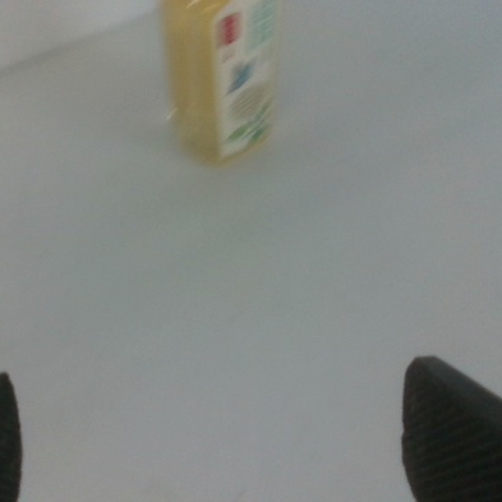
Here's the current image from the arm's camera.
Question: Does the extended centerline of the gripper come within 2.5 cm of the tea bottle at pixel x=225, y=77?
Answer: nope

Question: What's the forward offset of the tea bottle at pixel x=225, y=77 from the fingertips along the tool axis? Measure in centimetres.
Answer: 27.8 cm

